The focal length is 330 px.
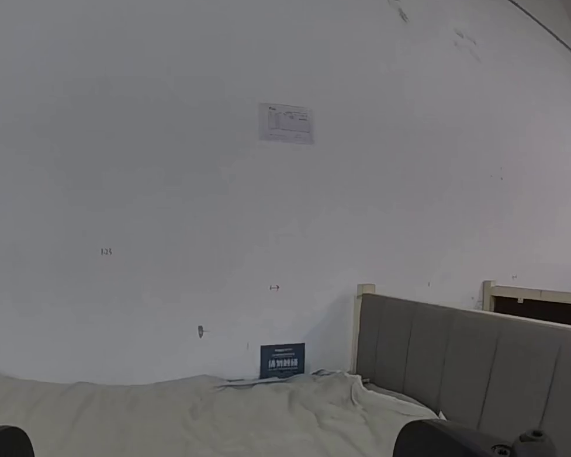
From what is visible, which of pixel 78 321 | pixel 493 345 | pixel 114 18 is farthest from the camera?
pixel 114 18

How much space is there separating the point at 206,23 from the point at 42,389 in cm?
154.4

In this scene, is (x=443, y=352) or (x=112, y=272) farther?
(x=112, y=272)

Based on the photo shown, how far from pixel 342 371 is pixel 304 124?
0.997 m

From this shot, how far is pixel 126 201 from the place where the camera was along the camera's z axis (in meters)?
1.074

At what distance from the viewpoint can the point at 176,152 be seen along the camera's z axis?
114.9 cm

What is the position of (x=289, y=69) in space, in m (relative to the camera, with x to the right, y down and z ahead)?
(0.040, -0.676, 1.328)

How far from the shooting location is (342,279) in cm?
130.3

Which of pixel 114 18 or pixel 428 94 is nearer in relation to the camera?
pixel 114 18

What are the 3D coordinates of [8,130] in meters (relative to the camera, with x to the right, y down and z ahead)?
(-1.039, -0.424, 0.943)

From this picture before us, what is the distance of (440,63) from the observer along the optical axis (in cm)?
163.2

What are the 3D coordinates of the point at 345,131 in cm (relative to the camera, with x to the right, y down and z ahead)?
(26.3, -41.0, 137.5)

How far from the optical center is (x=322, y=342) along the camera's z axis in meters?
1.251

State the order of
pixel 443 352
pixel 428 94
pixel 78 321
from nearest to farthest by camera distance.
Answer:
1. pixel 443 352
2. pixel 78 321
3. pixel 428 94

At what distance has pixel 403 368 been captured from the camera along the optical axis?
0.889m

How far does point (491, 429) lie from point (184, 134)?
1275mm

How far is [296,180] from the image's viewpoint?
1.282 metres

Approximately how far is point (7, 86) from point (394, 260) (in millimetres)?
1778

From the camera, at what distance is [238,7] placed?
1.291m

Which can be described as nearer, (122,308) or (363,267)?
(122,308)

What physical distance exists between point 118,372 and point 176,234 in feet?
1.796

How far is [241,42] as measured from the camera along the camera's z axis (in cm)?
127.5

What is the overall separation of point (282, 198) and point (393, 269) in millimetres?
566
